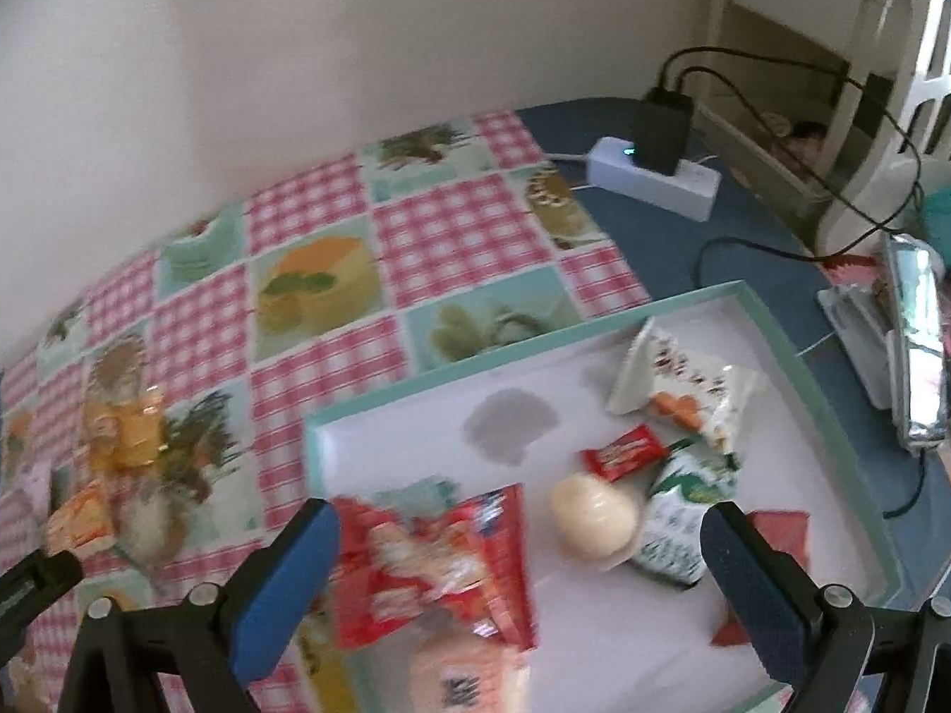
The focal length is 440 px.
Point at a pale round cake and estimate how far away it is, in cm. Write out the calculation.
Position in the image: (591, 517)
Opposite edges: (558, 532), (630, 496)
Apparent size = √((630 - 558)² + (532 - 496)²) = 80 px
Real size ≈ 3.7 cm
Distance from the camera = focal length × real size / apparent size = 440 × 3.7 / 80 = 20.4 cm
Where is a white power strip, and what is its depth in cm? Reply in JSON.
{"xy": [658, 177], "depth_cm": 32.8}
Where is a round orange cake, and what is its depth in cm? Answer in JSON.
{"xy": [471, 686], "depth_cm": 14.4}
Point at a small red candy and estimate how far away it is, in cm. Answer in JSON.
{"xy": [623, 453], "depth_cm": 22.3}
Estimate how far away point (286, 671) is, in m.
0.18
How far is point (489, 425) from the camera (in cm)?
25.3
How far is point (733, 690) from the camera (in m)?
0.17
